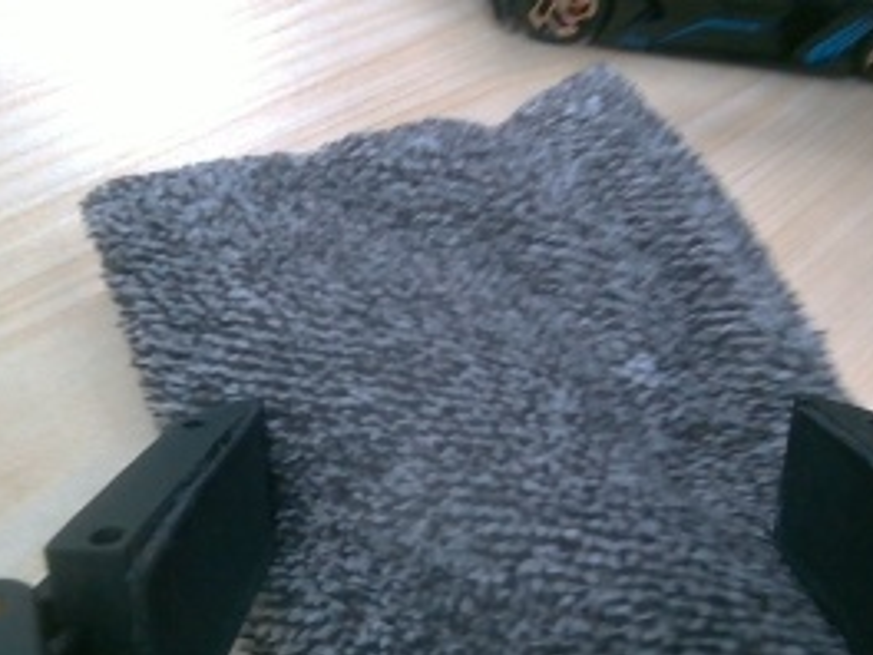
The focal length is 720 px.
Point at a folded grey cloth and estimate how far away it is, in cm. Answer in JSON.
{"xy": [484, 448], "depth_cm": 10.1}
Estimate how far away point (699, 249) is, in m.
0.128
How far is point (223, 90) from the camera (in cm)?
16.2
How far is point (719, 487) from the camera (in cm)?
10.4
